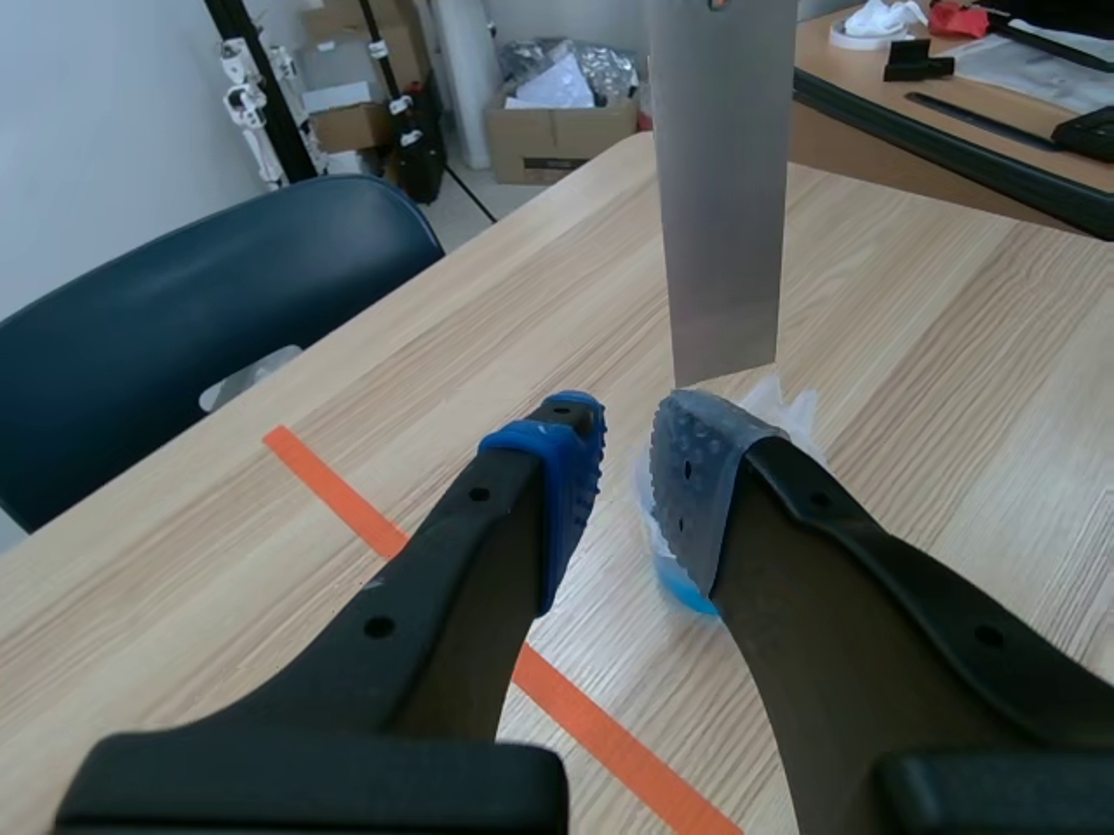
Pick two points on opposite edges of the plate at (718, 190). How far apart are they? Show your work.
Actual size: about 4.6 cm
Opposite edges: (660, 193), (785, 193)
Apparent size = 785 - 660 = 125 px
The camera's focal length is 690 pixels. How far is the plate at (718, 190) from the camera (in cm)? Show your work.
Distance = focal length * actual size / apparent size = 690 * 4.6 / 125 = 25.4 cm
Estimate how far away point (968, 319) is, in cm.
50.1
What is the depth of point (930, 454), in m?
0.425
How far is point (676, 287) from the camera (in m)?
0.281
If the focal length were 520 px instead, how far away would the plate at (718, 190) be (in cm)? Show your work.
Distance = focal length * actual size / apparent size = 520 * 4.6 / 125 = 19.1 cm
